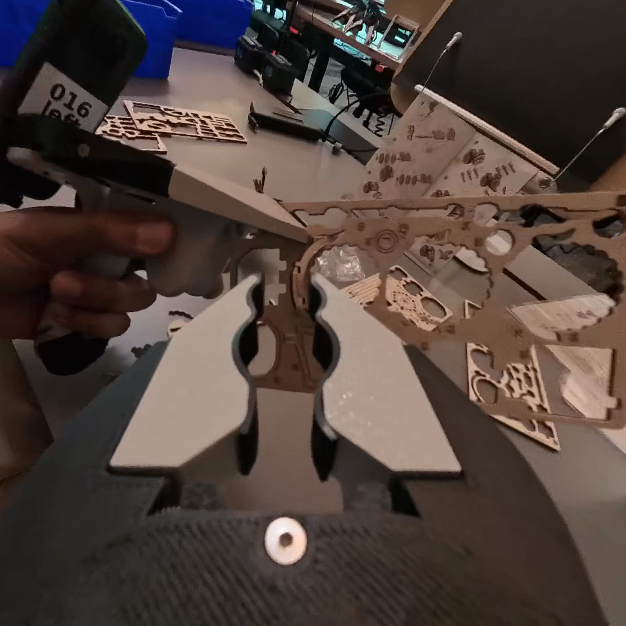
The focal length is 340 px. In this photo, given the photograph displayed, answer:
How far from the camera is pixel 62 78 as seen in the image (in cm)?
16.8

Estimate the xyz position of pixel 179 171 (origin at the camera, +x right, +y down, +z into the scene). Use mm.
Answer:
(-57, -60, 138)

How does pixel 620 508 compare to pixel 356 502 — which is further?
pixel 620 508

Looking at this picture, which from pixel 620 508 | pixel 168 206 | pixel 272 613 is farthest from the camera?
pixel 620 508

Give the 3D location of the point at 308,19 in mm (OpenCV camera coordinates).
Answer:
(-33, -1662, 1896)

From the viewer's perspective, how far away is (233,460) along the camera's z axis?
0.071 m

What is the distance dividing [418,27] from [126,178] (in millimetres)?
2175

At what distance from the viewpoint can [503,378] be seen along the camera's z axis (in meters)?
0.373

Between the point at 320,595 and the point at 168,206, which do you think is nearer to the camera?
the point at 320,595

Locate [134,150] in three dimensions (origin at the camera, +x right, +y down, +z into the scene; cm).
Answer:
(-7.4, -6.7, 13.4)

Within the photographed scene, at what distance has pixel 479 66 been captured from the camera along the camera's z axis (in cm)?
44.3

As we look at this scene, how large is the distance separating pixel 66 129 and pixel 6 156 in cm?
7.1

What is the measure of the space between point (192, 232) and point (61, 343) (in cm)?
10.0

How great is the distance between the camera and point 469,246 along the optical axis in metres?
0.145

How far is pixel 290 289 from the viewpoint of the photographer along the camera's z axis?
0.157 meters

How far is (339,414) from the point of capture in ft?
0.246

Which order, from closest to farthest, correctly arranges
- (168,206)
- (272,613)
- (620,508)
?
1. (272,613)
2. (168,206)
3. (620,508)

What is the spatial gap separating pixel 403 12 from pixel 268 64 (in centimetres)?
151.0

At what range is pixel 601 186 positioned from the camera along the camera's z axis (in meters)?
0.399

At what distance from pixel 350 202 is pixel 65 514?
140 mm

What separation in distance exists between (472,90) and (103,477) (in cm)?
55.3

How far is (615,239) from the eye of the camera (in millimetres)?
136
